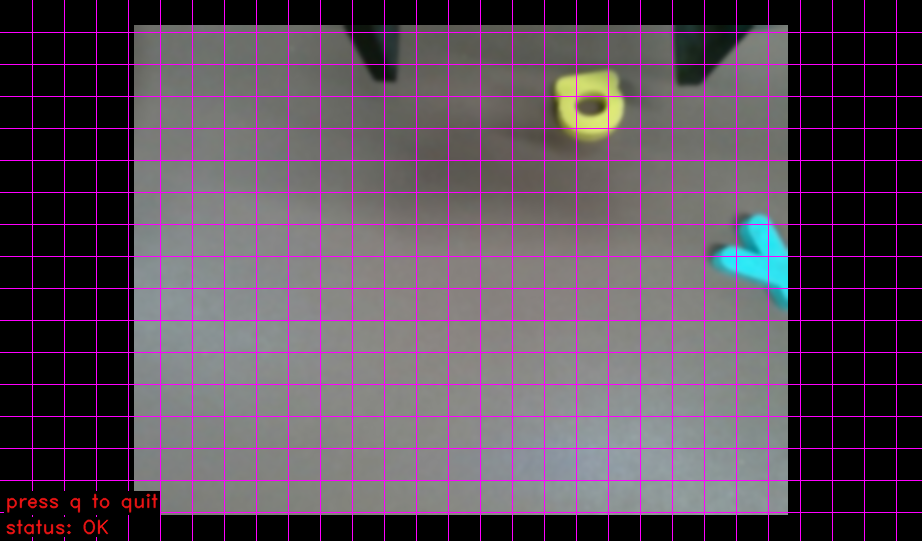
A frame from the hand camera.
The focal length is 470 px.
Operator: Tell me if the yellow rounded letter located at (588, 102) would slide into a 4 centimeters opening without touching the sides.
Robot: yes
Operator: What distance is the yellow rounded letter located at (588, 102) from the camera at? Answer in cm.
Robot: 18.6
